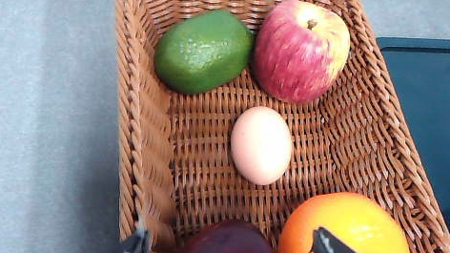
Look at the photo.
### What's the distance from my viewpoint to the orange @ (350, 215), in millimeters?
~257 millimeters

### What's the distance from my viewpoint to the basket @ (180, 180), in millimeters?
~311 millimeters

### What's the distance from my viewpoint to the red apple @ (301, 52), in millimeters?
~305 millimeters

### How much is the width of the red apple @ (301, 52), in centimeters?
~6.7 centimeters

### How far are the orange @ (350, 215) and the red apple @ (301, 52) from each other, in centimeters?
~11.8 centimeters

